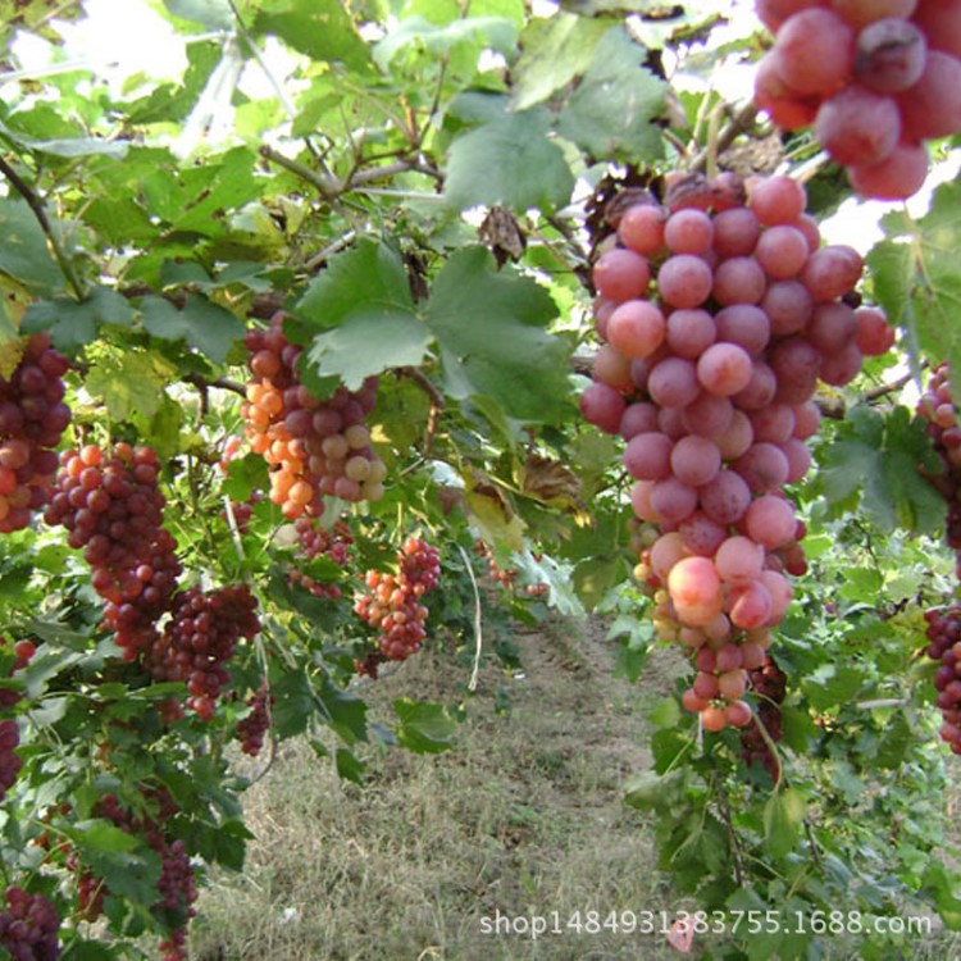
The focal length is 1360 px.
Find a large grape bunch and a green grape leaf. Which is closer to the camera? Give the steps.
Large grape bunch: at (723, 405), depth ≈ 59.2 cm
Green grape leaf: at (497, 337), depth ≈ 71.9 cm
Compare the depths: 59.2 < 71.9
Answer: large grape bunch
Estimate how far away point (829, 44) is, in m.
0.446
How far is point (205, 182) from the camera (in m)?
0.791
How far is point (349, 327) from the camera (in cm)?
69.7
